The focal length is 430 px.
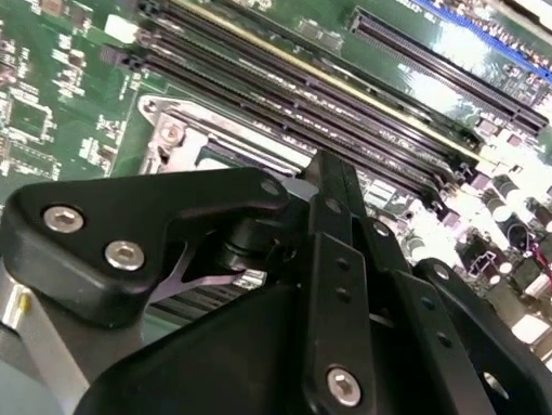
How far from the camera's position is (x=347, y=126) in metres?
0.179

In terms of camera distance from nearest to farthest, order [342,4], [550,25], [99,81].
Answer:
[550,25] < [342,4] < [99,81]

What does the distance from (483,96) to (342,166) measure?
0.217 ft

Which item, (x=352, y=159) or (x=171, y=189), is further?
(x=352, y=159)

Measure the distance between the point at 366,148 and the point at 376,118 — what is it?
0.046 feet

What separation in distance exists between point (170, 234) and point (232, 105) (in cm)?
9.9

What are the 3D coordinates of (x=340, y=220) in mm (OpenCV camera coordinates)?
(17, 4, 116)

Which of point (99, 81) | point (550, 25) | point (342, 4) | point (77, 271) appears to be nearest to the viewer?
point (77, 271)

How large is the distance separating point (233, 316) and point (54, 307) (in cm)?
3.0

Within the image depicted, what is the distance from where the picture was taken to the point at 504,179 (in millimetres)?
191

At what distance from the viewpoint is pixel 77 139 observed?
192 mm

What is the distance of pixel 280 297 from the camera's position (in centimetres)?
8.7

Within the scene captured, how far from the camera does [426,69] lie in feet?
0.525

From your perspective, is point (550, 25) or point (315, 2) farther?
point (315, 2)

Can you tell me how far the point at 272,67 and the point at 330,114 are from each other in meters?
0.031

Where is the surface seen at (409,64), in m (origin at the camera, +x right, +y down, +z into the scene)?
(0.051, -0.054, 0.160)

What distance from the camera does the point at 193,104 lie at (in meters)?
0.180

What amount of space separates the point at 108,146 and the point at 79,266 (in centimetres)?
13.5

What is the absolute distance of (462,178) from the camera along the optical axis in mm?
178

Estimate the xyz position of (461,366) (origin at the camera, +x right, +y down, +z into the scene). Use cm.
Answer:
(3.5, 3.0, 7.9)

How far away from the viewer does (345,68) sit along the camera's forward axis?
0.555 feet

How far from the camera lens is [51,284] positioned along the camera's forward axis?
7.3cm

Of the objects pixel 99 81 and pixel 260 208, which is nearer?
pixel 260 208
